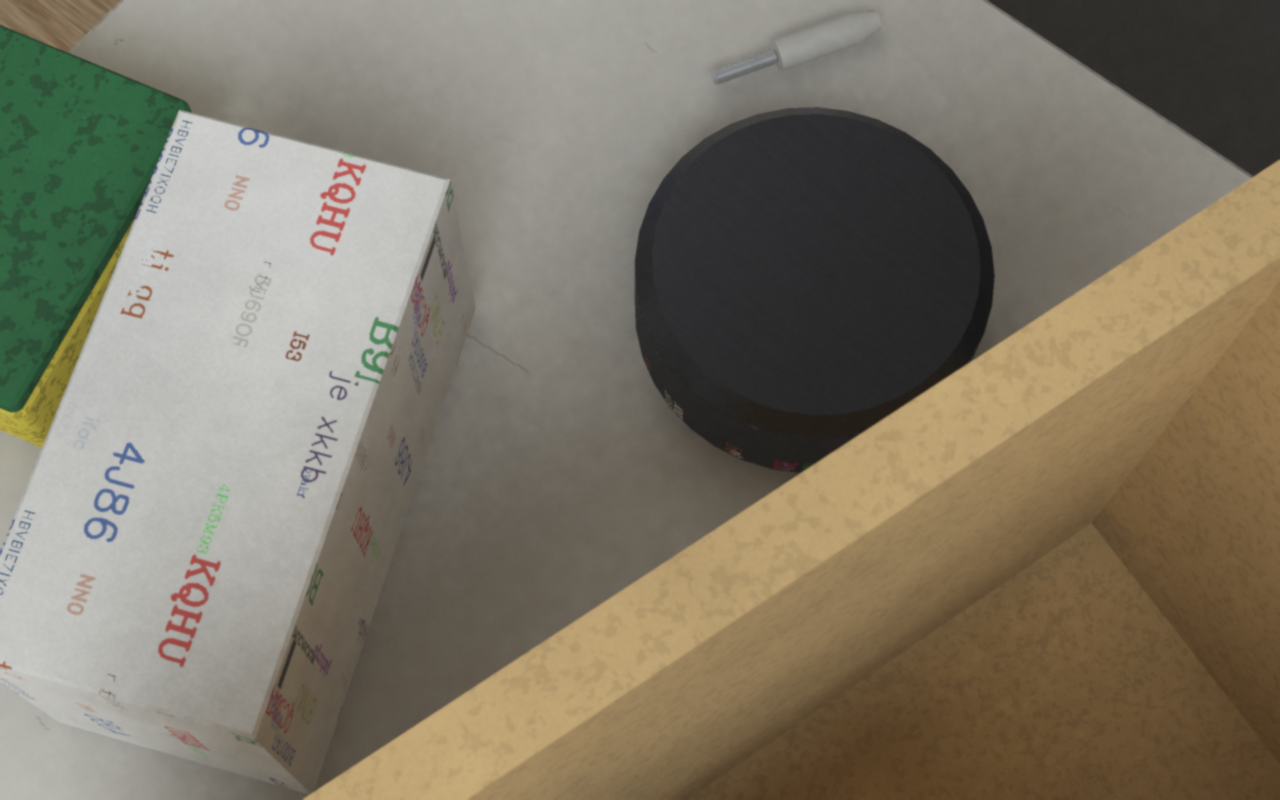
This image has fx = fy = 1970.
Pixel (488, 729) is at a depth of 287 mm.
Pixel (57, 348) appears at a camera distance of 459 mm.
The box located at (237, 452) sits 403 mm from the camera.
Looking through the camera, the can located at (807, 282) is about 458 mm away.
